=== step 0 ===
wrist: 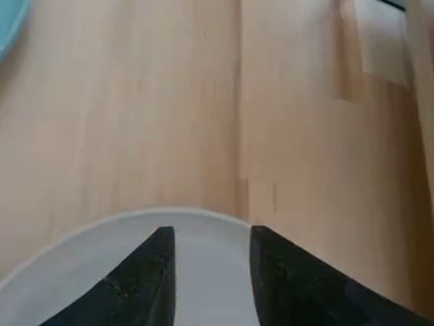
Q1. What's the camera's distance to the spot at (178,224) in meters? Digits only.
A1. 0.192

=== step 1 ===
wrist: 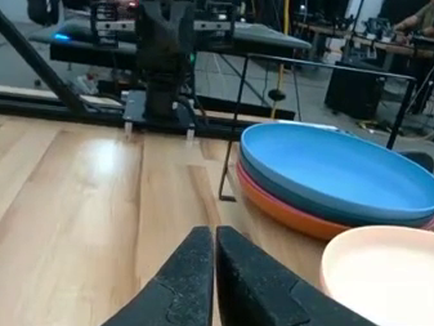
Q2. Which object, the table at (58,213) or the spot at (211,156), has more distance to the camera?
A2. spot at (211,156)

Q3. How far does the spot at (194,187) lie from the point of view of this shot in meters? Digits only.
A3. 0.544

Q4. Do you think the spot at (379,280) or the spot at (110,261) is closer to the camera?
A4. spot at (379,280)

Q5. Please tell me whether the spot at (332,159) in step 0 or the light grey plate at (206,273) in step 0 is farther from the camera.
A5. spot at (332,159) in step 0

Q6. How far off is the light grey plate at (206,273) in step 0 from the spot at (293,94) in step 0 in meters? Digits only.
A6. 0.120

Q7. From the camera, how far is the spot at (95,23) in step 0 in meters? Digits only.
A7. 0.208

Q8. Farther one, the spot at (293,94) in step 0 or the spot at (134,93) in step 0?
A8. spot at (293,94) in step 0

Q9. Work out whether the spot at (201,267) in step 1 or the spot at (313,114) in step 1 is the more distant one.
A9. spot at (313,114) in step 1

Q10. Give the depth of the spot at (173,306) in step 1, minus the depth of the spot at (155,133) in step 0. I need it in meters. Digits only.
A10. -0.139

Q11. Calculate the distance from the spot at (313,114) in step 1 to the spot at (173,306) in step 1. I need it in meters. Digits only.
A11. 4.528

